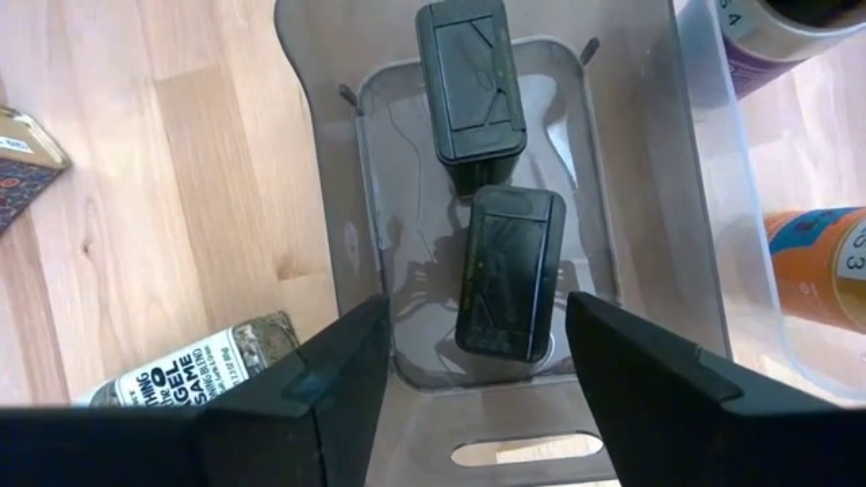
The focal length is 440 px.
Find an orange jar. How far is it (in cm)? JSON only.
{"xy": [826, 257], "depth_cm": 15.1}
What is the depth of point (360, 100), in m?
0.240
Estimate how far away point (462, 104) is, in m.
0.148
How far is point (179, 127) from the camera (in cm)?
25.1
